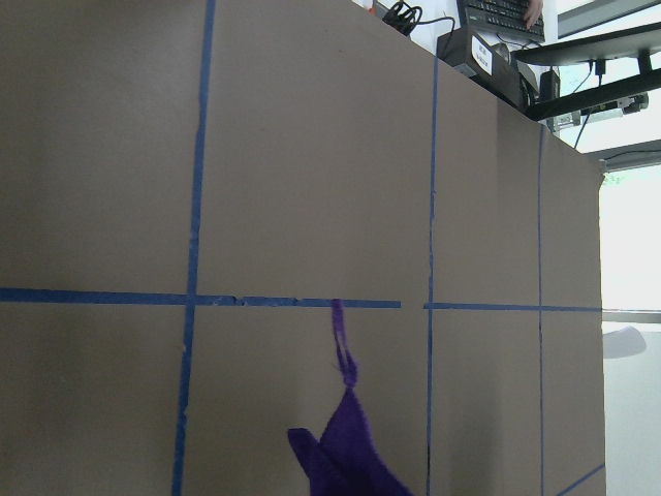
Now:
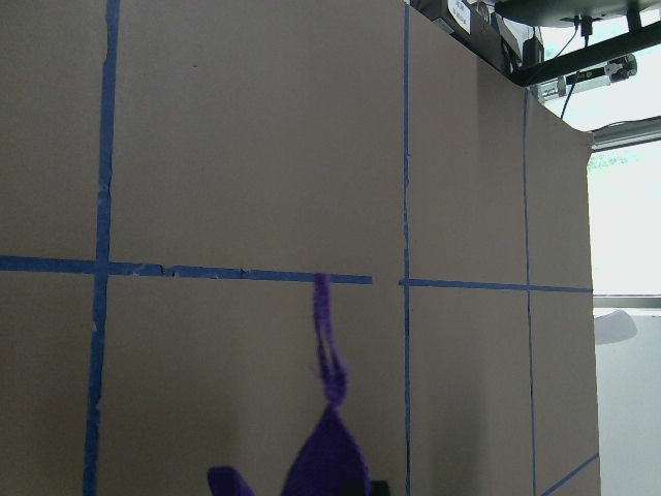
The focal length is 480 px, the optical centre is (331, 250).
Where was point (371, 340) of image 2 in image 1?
[398, 358]
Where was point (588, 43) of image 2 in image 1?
[601, 82]
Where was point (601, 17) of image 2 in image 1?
[614, 58]
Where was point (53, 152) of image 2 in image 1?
[158, 208]
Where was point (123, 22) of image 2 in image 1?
[209, 98]
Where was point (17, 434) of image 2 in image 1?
[130, 432]
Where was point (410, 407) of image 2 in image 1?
[431, 417]
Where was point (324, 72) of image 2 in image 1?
[364, 125]
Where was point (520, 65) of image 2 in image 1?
[536, 98]
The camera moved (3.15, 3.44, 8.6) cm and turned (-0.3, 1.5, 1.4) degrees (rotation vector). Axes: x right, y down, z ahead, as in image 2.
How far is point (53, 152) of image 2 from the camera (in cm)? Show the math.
Match in image 1: (158, 208)
Lens distortion: small
With the camera's turn undone = (158, 208) rotated by (0.3, -1.5, -1.4) degrees = (143, 209)
Disparity in x = 143 - 53 = 90 px
Pixels from centre = 143 - 331 = -188 px
Depth = (focal length · move right - pixels from centre · move ahead) / disparity = (480 · 3.15 - (-188) · 8.6) / 90 = (1512 - (-1616.8)) / 90 = 3128.8 / 90 = 34.8 cm
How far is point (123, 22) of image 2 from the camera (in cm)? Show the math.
Match in image 1: (209, 98)
Lens distortion: small
With the camera's turn undone = (209, 98) rotated by (0.3, -1.5, -1.4) degrees = (192, 97)
Disparity in y = 97 - 22 = 75 px
Pixels from centre = 97 - 250 = -153 px
Depth = (focal length · move down - pixels from centre · move ahead) / disparity = (480 · 3.44 - (-153) · 8.6) / 75 = (1651.2 - (-1315.8)) / 75 = 2967 / 75 = 39.6 cm
